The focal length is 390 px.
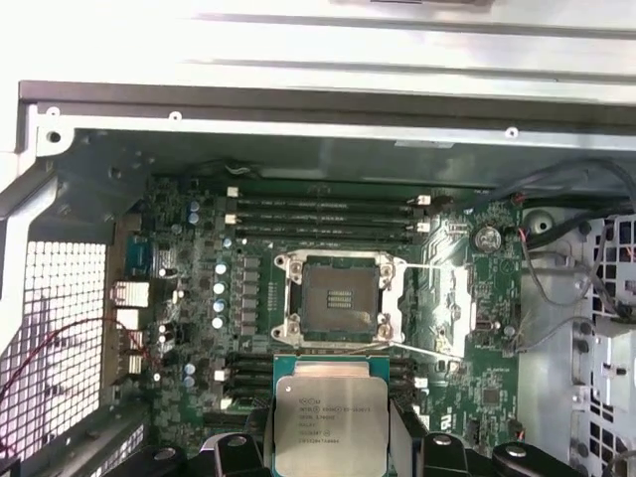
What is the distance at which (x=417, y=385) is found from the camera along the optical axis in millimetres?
288

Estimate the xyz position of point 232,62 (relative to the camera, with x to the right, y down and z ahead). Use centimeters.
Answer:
(-7.2, -15.2, 32.7)

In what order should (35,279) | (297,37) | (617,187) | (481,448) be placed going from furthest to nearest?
(297,37) → (481,448) → (617,187) → (35,279)

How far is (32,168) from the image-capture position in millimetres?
162

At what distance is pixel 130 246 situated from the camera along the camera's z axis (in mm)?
295

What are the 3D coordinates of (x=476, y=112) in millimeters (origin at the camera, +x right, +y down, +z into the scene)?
(65, -53, 160)

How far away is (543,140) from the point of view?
0.162 metres

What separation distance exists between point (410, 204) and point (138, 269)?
0.698ft

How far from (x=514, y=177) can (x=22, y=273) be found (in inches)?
11.37

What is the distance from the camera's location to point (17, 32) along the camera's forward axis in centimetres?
32.6

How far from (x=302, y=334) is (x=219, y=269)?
0.265 feet

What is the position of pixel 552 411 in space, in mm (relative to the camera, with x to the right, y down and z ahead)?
(194, 140, 322)

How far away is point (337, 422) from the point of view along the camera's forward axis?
143 millimetres

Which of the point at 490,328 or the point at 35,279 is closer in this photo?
the point at 35,279

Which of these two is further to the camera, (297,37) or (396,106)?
(297,37)

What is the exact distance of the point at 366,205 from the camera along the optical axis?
0.306 metres

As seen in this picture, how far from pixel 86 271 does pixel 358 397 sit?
0.196m

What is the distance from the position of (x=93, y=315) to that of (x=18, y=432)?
7.9cm

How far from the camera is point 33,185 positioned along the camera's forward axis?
0.169m

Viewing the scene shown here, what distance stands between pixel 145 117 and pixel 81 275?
5.27 inches

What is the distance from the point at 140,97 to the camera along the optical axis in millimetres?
158

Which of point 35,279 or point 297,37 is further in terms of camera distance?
point 297,37

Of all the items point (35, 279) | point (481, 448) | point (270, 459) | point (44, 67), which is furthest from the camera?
point (481, 448)
